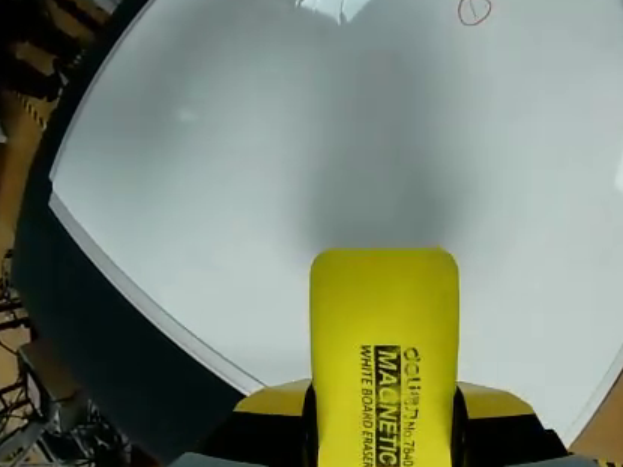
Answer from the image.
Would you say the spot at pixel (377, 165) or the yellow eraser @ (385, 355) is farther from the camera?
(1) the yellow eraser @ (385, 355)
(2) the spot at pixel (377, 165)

(2)

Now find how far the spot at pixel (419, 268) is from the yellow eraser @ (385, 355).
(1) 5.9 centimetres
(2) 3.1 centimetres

(2)

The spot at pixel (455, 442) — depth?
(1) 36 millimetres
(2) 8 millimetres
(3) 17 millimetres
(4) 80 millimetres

(4)

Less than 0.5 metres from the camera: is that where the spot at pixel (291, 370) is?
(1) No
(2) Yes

(2)

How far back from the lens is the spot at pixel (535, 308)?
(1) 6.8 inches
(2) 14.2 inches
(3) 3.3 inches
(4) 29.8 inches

(1)

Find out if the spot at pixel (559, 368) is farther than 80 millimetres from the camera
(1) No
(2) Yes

(2)

